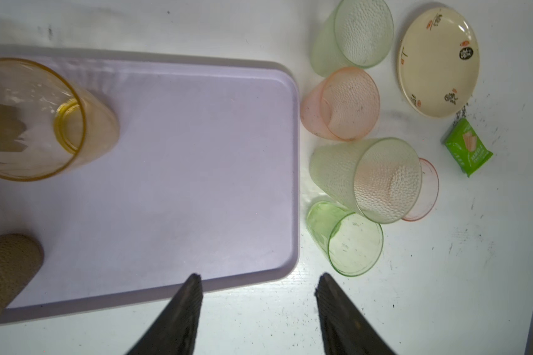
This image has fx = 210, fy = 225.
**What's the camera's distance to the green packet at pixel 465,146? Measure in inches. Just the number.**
13.4

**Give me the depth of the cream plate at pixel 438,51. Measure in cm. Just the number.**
33.1

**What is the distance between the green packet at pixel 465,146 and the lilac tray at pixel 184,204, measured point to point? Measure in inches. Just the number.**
17.5

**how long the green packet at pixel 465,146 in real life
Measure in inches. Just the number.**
3.1

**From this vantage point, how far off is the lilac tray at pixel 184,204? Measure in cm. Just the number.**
26.9

